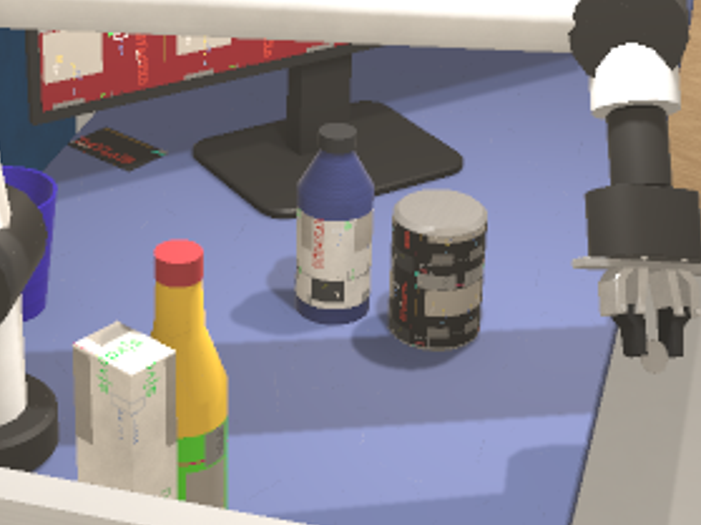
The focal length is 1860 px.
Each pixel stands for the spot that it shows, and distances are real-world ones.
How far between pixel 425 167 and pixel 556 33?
1.675 feet

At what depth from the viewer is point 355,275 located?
58.68 inches

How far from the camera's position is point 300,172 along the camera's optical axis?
1722 mm

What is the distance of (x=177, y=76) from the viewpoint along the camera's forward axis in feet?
5.32

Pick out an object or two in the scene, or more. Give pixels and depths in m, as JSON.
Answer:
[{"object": "card", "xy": [116, 149], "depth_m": 1.772}, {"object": "bottle", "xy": [335, 232], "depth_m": 1.465}, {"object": "can", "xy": [435, 270], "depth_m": 1.437}]

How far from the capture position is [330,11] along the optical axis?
1.20 metres

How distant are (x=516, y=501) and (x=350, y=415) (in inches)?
5.98

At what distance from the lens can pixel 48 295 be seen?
5.032ft

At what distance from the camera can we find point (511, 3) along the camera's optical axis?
1.22m

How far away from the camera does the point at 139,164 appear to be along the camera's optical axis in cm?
174.5

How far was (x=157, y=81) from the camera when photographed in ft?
5.29

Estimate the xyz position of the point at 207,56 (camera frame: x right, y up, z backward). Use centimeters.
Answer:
(-12.6, 18.1, -163.0)

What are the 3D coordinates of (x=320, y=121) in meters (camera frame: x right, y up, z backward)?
(-0.028, 0.132, -1.746)
